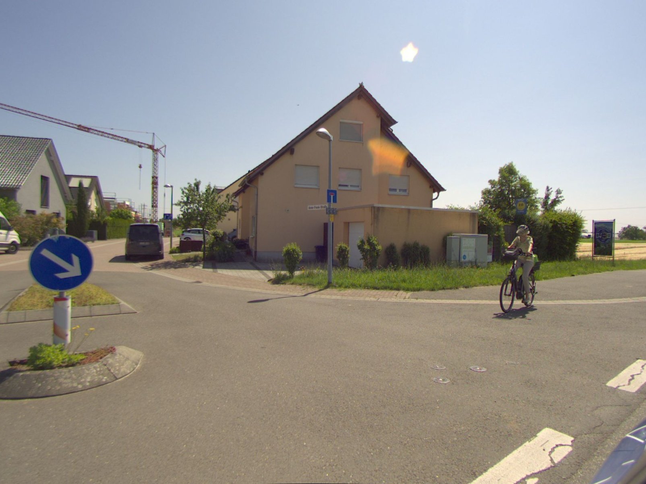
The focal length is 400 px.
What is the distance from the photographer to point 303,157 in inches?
885

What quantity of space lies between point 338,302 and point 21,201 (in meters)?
31.0

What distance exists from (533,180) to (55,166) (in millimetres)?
38955

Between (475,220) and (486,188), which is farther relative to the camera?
(486,188)

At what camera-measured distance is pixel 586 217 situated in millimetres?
26685

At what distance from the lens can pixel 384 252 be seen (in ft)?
53.5

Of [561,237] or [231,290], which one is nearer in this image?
[231,290]

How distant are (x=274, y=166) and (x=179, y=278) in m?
8.85

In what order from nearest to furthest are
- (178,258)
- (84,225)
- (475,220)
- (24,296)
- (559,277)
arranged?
(24,296)
(559,277)
(475,220)
(178,258)
(84,225)

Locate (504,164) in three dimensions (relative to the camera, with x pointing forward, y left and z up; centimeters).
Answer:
(2430, -1091, 448)

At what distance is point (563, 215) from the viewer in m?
24.6

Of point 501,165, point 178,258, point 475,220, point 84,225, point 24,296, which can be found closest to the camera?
point 24,296

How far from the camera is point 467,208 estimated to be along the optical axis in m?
19.9

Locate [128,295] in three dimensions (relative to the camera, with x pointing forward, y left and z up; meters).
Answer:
(10.45, 5.10, -1.34)

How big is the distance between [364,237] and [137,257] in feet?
46.6

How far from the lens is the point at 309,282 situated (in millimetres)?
13273

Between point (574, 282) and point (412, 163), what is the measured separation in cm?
1416

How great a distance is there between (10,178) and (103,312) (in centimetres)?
2892

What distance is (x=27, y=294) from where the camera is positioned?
862cm

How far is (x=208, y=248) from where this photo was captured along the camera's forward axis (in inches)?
881

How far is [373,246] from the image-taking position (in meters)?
15.8

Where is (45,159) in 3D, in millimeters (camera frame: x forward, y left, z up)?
(34223, 24004, 6865)

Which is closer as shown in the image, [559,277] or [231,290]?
[231,290]
